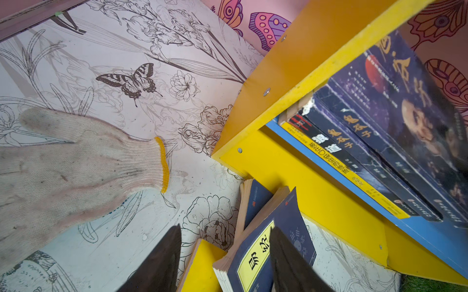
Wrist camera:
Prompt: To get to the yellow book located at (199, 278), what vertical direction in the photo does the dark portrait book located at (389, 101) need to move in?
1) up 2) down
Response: 2) down

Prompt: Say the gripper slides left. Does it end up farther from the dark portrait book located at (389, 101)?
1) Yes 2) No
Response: 1) Yes

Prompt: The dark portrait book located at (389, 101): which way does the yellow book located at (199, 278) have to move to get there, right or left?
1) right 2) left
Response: 1) right

